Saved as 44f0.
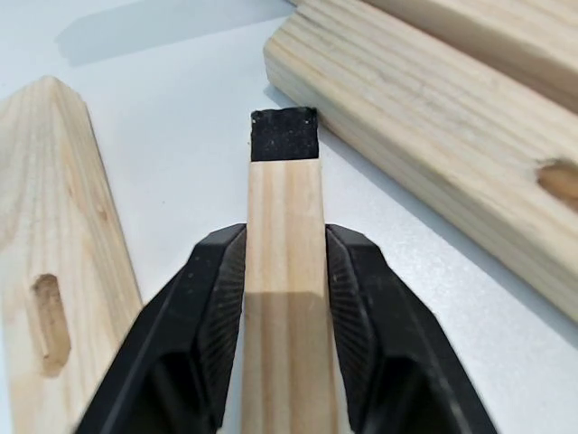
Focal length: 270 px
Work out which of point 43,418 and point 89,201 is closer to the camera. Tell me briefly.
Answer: Point 43,418 is in front.
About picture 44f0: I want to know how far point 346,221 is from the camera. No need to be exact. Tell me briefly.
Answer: Its depth is about 97 millimeters.
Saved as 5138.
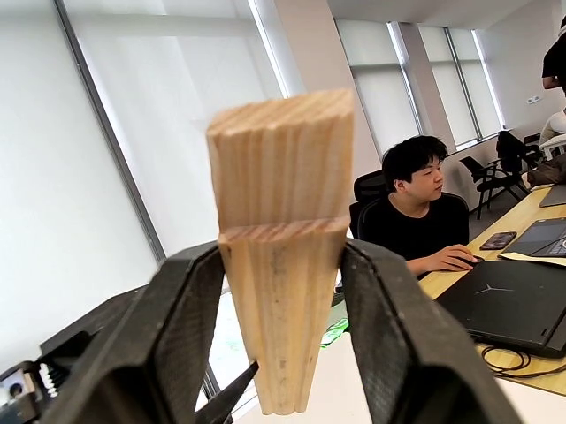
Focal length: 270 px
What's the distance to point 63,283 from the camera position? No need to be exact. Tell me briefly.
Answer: Its depth is about 1142 millimeters.
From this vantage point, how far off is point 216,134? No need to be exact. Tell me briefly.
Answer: I'd estimate 75 millimeters.
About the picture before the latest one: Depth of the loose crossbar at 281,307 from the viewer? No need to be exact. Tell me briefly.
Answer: Depth: 86 millimeters.
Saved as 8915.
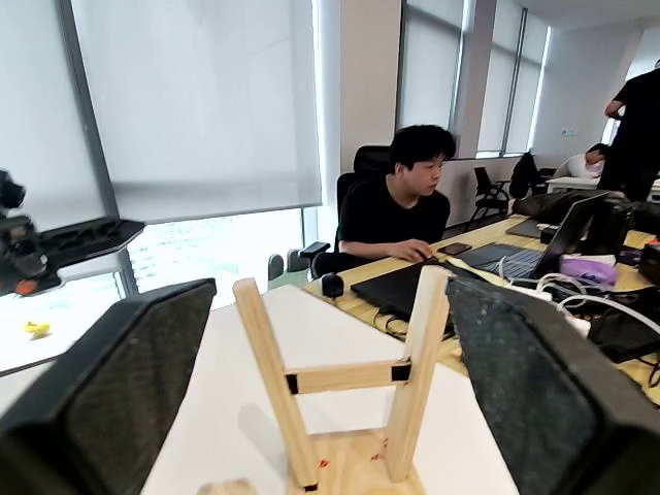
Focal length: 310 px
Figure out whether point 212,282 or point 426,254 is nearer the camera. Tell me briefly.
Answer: Going with point 212,282.
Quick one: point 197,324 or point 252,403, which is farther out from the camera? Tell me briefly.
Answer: It's point 252,403.
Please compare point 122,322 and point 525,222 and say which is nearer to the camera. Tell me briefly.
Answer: I'd say point 122,322.
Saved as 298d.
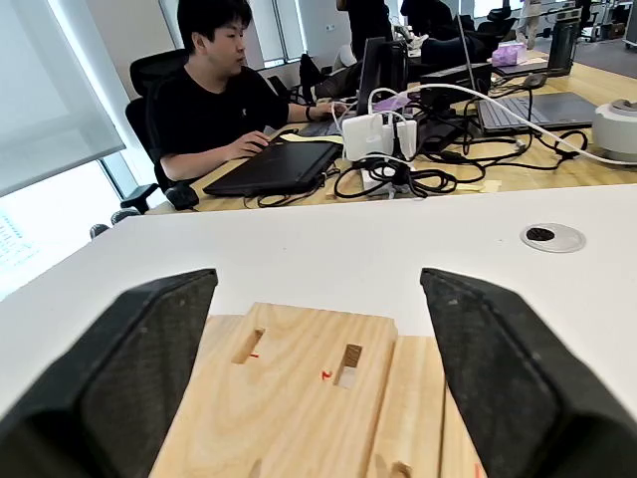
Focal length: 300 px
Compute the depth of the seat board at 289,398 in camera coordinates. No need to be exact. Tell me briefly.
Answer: Close to 205 millimeters.
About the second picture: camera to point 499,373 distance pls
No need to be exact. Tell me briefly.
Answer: It's 431 millimeters away.
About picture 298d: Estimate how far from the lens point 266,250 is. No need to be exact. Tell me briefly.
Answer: Estimated at 424 millimeters.
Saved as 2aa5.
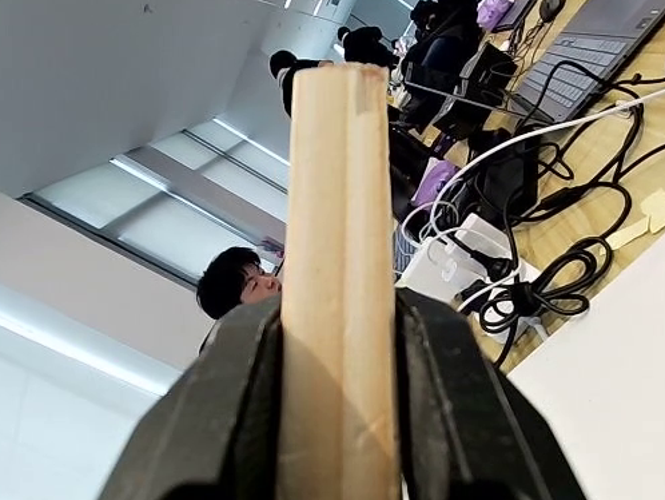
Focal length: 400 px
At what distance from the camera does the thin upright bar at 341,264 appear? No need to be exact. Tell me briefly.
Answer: 79 millimeters.
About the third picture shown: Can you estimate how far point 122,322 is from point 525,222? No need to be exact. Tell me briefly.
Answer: Best guess: 1838 millimeters.
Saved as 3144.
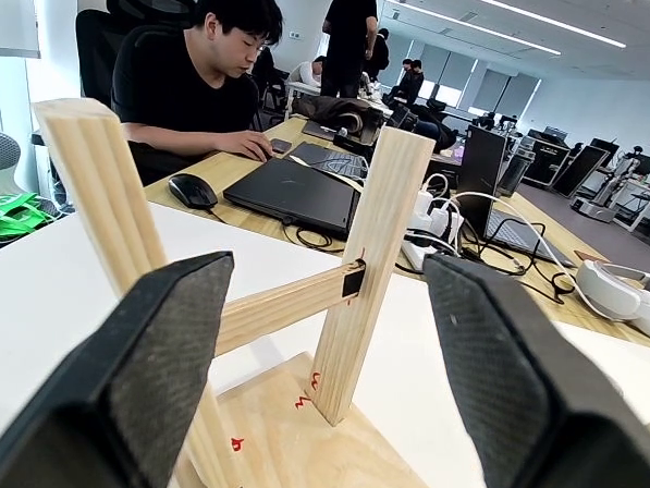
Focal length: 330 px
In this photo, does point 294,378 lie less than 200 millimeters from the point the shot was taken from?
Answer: No.
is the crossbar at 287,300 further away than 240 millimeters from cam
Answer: No.
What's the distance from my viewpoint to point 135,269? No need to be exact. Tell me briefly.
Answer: Point 135,269 sits about 105 millimeters away.
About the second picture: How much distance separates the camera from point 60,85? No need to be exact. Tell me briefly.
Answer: Around 1224 millimeters.
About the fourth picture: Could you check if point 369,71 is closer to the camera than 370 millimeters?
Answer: No.
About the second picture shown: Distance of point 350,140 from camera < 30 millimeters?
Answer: No.
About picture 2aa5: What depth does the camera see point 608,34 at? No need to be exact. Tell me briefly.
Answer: Looks like 622 millimeters.
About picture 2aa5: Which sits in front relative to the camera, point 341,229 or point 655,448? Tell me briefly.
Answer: Pretty sure it's point 341,229.
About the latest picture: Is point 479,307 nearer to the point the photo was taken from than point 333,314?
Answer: Yes.
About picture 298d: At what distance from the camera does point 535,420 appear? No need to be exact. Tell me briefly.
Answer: About 53 millimeters.
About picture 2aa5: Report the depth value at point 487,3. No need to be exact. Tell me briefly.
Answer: It's 1475 millimeters away.
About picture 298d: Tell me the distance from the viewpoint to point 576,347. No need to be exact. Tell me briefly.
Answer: About 219 millimeters.
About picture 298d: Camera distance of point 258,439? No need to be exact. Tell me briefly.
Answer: Around 186 millimeters.
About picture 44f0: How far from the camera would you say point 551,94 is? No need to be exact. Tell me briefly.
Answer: 83 millimeters, roughly.
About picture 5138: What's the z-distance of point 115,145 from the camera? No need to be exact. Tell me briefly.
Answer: About 1306 millimeters.
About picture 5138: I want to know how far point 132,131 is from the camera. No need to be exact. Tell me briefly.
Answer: Around 1374 millimeters.
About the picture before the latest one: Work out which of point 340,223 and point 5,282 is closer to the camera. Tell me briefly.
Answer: Closer: point 340,223
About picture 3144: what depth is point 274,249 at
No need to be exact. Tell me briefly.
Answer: Looks like 504 millimeters.
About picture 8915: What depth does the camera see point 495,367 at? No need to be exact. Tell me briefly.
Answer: Approximately 72 millimeters.
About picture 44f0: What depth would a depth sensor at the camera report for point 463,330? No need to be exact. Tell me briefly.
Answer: Point 463,330 sits about 81 millimeters away.
